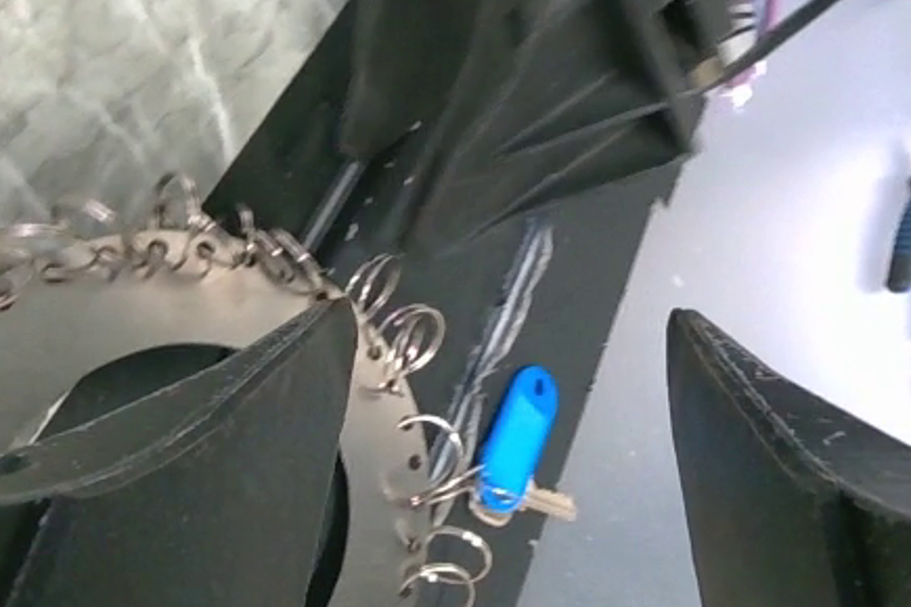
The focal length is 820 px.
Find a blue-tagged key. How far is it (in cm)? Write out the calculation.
Pixel: (526, 417)
Edges: (490, 508), (545, 368)
Size in the image = √((545 - 490)² + (508 - 368)²) = 150 px
Physical size ≈ 5.0 cm
Depth = focal length · physical size / size in the image = 820 · 5.0 / 150 = 27.3 cm
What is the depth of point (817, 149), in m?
0.475
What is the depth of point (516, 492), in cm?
25.8
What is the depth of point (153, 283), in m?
0.191
